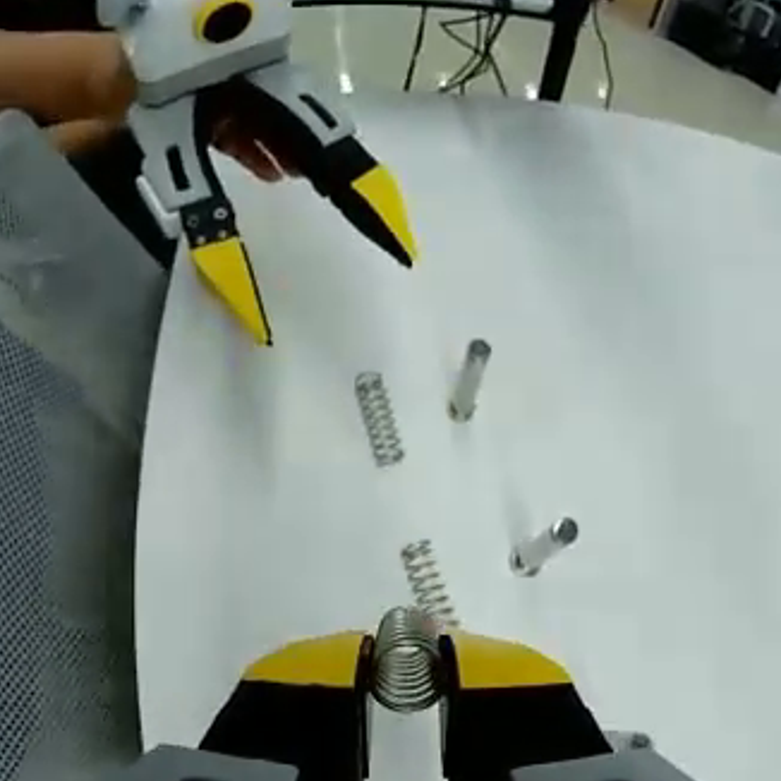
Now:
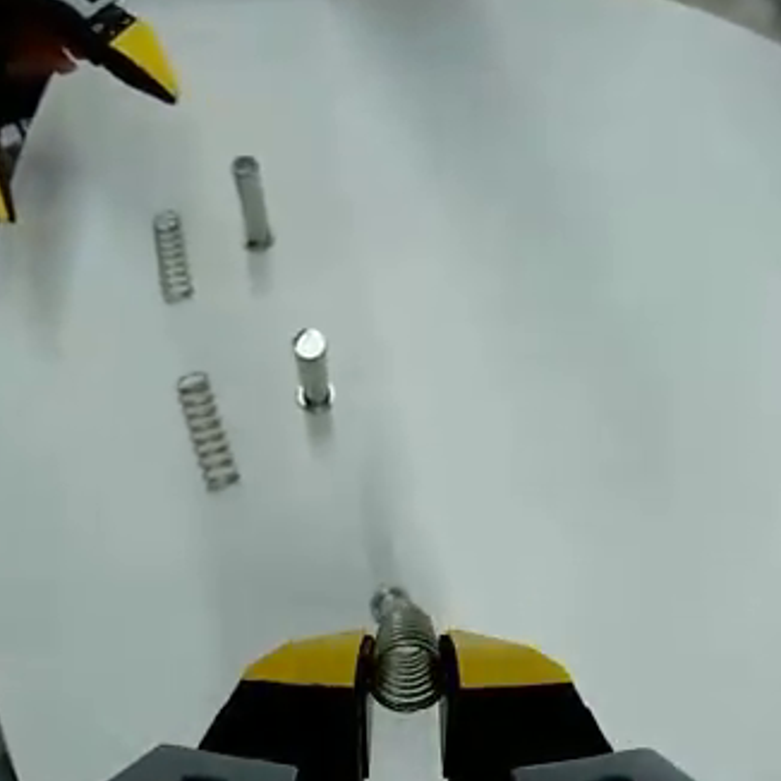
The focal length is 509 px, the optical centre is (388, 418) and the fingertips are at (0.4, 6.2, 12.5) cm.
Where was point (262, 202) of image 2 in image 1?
[478, 382]
